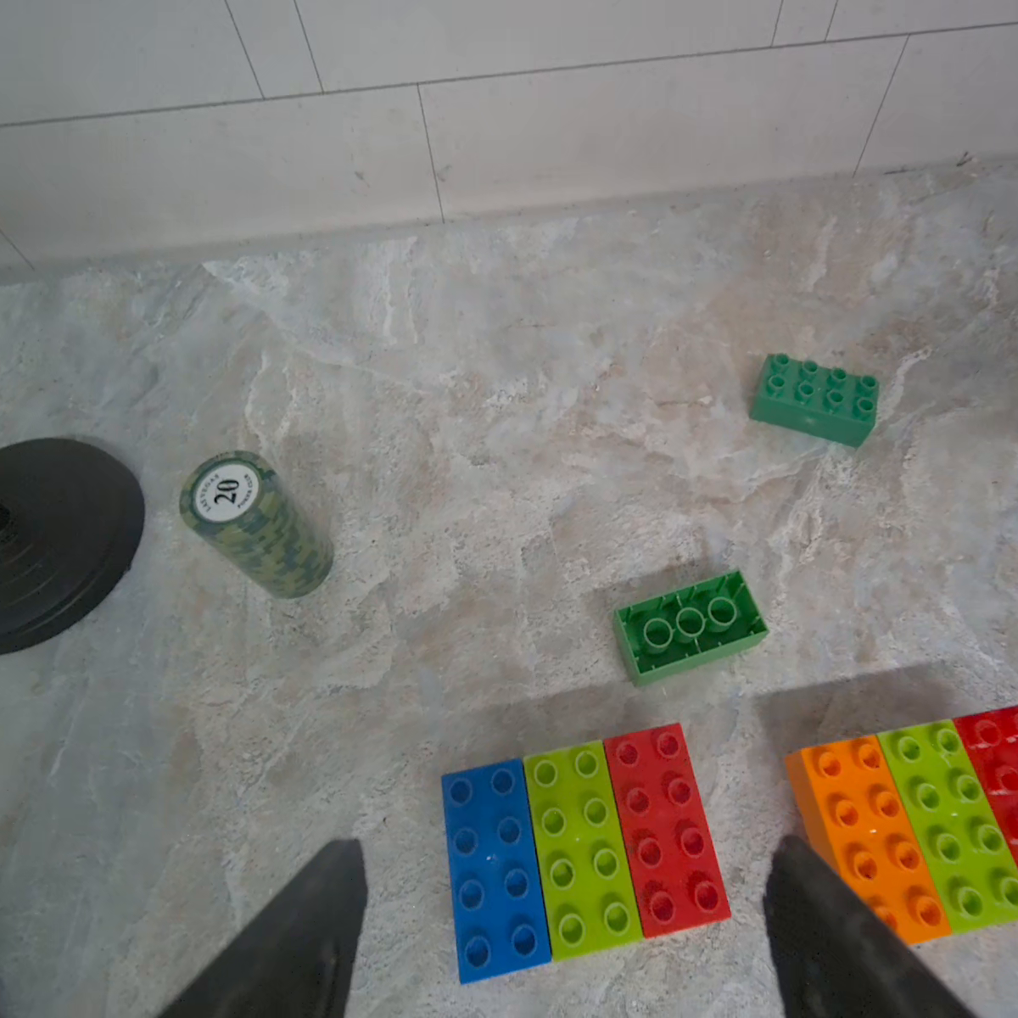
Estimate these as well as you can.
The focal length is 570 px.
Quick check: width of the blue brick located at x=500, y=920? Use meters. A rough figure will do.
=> roughly 0.03m
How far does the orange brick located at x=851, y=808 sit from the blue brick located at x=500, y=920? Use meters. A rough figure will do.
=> roughly 0.13m
